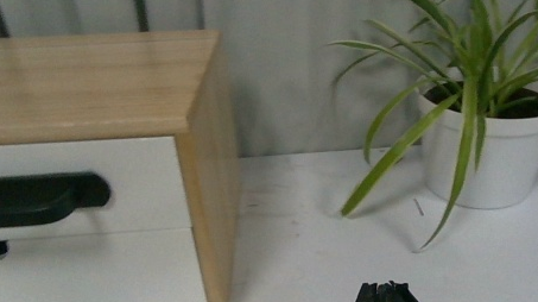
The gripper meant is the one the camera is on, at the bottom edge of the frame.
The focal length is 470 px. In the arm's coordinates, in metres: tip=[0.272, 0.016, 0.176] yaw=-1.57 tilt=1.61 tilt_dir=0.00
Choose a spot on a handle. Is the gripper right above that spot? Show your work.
Handle: at (39, 199)
Where the gripper would land: below the picture
Error right in the picture ≈ -0.199 m
Error up in the picture ≈ 0.198 m
Picture right, in the arm's axes = (cos(yaw), sin(yaw)) = (cos(-1.57), sin(-1.57)) = (0.001, -1.000)
Picture up, in the arm's axes = (-sin(yaw), cos(yaw)) = (1.000, 0.001)
Move = error right × picture right + error up × picture up = -0.199 × (0.001, -1.000) + 0.198 × (1.000, 0.001) = (0.198, 0.199) m
New position = tip + move = (0.272, 0.016) + (0.198, 0.199) = (0.470, 0.215) m
Length of the move = √(0.198² + 0.199²) = 0.281 m
Lined up (within 0.02 m)? 0.281 ≥ 0.02, so no
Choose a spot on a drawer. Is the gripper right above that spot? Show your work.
Drawer: at (63, 282)
Where the gripper would land: below the picture
Error right in the picture ≈ -0.223 m
Error up in the picture ≈ 0.228 m
Picture right, in the arm's axes = (cos(yaw), sin(yaw)) = (cos(-1.57), sin(-1.57)) = (0.001, -1.000)
Picture up, in the arm's axes = (-sin(yaw), cos(yaw)) = (1.000, 0.001)
Move = error right × picture right + error up × picture up = -0.223 × (0.001, -1.000) + 0.228 × (1.000, 0.001) = (0.228, 0.223) m
New position = tip + move = (0.272, 0.016) + (0.228, 0.223) = (0.500, 0.239) m
Length of the move = √(0.228² + 0.223²) = 0.319 m
Lined up (within 0.02 m)? 0.319 ≥ 0.02, so no
